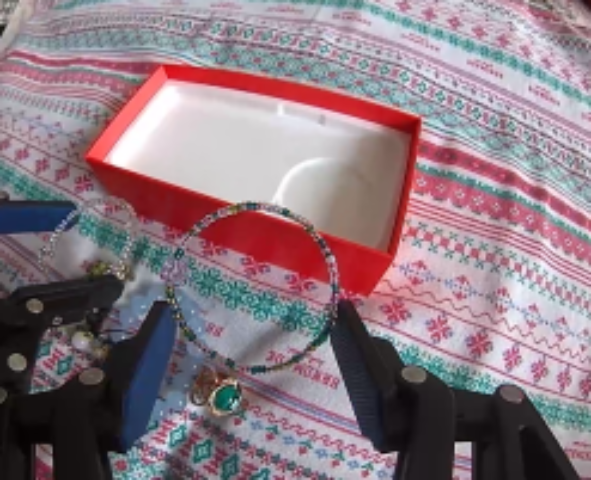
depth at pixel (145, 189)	7.2 inches
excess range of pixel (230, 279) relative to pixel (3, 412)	5.9 inches
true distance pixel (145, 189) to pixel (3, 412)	6.0 inches
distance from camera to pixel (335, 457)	6.3 inches
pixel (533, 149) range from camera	9.7 inches
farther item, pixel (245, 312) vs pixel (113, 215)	Pixel (113, 215)
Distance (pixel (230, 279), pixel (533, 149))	10.7 inches
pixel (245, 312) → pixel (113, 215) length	4.8 inches
